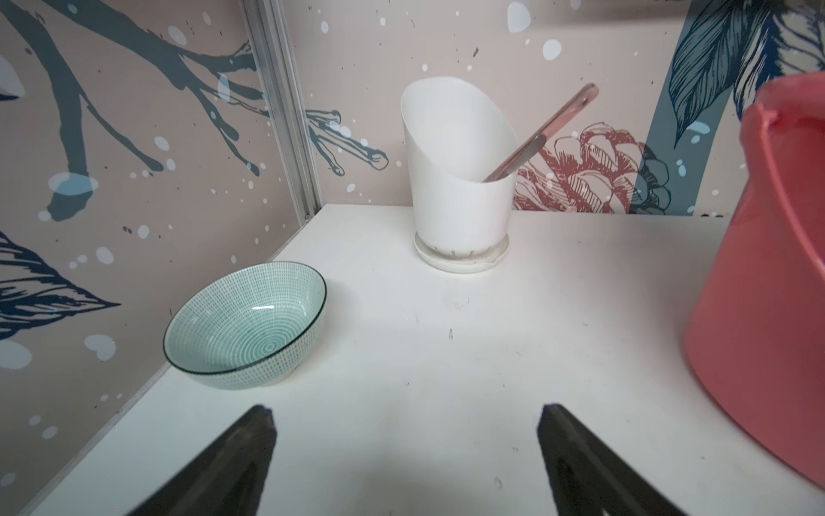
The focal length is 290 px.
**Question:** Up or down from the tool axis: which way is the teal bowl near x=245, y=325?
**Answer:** For pointing at the teal bowl near x=245, y=325, the required vertical shift in the gripper frame is down.

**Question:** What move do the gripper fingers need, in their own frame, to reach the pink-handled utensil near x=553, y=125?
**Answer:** 0.127 m right, 0.066 m up and 0.210 m forward to reach the pink-handled utensil near x=553, y=125.

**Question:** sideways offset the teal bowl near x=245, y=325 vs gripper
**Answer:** 0.143 m left, more or less.

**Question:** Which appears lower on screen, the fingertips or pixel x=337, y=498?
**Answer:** In the image, pixel x=337, y=498 appears lower than the fingertips.

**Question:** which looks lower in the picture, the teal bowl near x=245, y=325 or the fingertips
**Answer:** The fingertips are lower in the picture.

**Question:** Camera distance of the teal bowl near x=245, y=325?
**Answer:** The camera is 0.256 m from the teal bowl near x=245, y=325.

